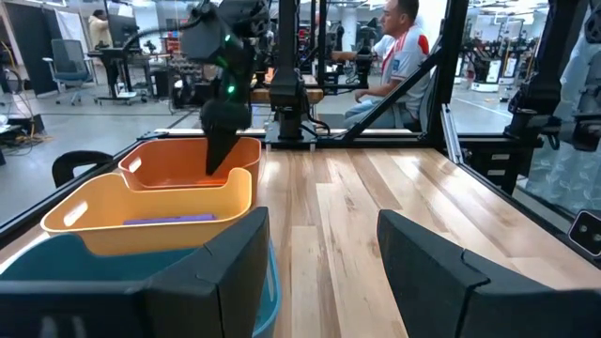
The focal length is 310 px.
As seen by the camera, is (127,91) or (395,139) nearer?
(395,139)

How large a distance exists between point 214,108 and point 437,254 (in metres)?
0.400

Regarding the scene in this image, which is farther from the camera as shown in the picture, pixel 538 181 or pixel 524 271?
pixel 538 181

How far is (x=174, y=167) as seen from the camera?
55.9 centimetres

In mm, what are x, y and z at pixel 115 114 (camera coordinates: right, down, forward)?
(-2354, -722, 3792)

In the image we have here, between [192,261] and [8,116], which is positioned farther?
[8,116]

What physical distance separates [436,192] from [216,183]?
1.312 feet

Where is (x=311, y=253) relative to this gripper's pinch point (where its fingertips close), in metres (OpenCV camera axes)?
(0.000, 0.084, 0.275)

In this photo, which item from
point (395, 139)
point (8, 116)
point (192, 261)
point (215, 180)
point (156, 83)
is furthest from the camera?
point (156, 83)

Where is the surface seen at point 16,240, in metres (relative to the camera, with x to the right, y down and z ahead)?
(-0.377, 0.091, 0.395)

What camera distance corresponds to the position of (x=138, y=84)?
13.956 feet

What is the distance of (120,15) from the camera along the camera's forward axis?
3710mm

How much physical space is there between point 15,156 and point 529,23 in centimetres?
521.7

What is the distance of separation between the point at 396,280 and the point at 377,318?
0.235 m

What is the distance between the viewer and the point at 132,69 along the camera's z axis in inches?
166.98

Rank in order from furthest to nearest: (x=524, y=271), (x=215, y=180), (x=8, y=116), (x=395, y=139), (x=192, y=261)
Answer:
1. (x=8, y=116)
2. (x=395, y=139)
3. (x=215, y=180)
4. (x=524, y=271)
5. (x=192, y=261)

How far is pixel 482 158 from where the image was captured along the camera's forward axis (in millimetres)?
725

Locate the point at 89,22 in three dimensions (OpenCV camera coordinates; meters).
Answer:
(-2.630, -1.840, 3.703)

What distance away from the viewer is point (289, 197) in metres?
0.524

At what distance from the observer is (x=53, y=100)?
4098 millimetres

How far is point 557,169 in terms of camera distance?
1.640m

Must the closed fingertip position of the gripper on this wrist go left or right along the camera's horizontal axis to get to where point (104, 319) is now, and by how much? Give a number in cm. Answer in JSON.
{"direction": "left", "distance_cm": 3.2}

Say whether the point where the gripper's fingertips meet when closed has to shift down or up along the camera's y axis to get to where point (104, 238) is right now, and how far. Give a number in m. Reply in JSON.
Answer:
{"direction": "down", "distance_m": 0.047}

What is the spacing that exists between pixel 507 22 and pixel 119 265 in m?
4.348

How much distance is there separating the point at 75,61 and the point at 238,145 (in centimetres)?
448.5

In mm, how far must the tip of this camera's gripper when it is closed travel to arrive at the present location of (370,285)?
254

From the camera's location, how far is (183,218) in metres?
0.407
